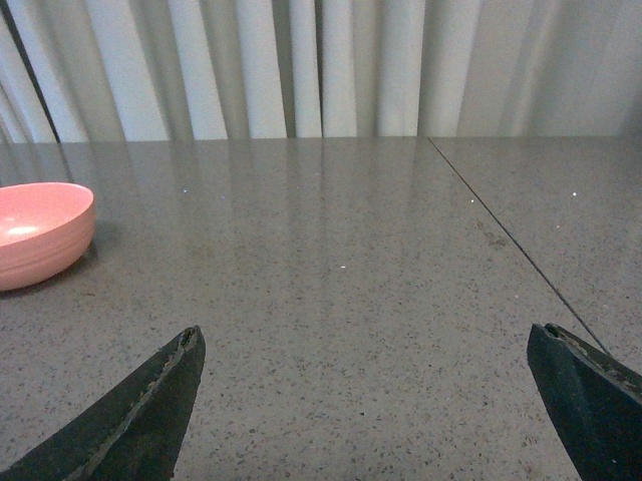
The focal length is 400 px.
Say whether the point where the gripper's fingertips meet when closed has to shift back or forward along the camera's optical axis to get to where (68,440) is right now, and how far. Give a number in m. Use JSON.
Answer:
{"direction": "back", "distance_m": 0.037}

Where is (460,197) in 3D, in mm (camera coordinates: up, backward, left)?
(57, -482, -168)

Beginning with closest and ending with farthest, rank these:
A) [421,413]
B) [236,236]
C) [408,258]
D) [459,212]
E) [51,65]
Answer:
[421,413] → [408,258] → [236,236] → [459,212] → [51,65]

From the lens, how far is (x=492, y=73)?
27.15 inches

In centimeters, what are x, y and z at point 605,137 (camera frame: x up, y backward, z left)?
(19.2, -70.4, -50.5)

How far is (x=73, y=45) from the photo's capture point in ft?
2.197

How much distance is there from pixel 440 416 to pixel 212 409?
12.8 centimetres

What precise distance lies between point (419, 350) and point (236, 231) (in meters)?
0.230

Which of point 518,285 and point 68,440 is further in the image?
point 518,285

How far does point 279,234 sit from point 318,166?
0.691ft

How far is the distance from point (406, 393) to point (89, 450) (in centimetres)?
20.0

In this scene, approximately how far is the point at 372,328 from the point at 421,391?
60 millimetres

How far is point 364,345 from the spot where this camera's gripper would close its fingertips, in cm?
17.4

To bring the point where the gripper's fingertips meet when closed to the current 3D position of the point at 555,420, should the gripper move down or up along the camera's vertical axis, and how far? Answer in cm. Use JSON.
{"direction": "down", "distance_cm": 1.8}

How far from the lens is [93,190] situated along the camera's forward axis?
52.3cm

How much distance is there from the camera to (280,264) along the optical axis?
35.7cm

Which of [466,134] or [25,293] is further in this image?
[466,134]

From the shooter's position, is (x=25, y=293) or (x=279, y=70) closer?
(x=25, y=293)

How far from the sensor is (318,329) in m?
0.282

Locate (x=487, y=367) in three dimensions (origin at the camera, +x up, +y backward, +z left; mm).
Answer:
(-76, -248, -103)

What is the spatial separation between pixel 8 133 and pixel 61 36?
209 mm

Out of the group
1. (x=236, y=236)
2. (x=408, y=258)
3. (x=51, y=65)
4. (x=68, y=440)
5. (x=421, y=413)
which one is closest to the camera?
(x=68, y=440)

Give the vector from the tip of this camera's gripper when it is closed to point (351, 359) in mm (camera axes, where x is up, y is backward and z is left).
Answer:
(-51, -157, -11)

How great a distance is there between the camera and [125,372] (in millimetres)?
250

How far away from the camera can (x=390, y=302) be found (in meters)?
0.307

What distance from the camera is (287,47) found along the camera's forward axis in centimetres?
67.3

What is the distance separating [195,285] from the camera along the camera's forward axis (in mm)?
332
